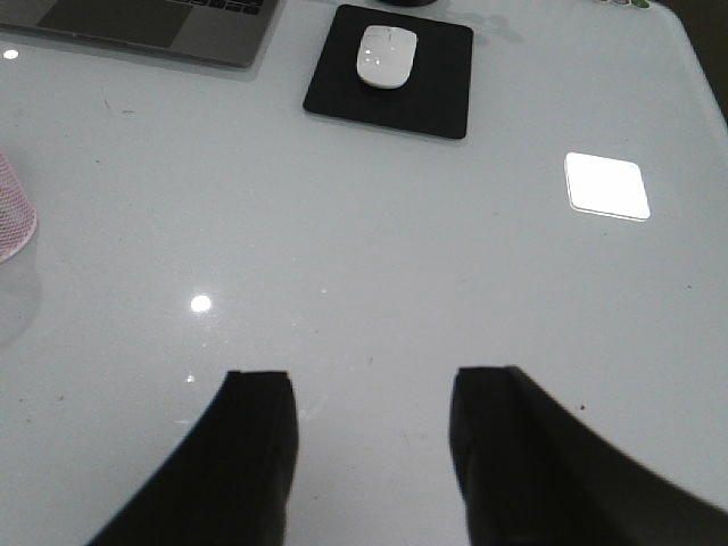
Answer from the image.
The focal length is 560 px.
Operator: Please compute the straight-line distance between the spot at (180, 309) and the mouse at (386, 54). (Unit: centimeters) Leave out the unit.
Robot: 34.6
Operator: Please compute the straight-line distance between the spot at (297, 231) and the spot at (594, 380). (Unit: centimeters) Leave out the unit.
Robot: 25.2
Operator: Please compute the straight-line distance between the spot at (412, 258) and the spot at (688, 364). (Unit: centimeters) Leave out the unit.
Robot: 22.1
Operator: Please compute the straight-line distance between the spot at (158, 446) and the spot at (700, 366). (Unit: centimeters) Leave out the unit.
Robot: 38.8
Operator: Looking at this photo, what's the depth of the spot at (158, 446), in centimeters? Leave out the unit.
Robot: 34.8
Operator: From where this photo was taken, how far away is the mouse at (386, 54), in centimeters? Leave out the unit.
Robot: 58.5
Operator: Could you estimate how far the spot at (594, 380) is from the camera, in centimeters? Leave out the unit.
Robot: 40.7
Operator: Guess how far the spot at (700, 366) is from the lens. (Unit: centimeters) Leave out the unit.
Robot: 42.4
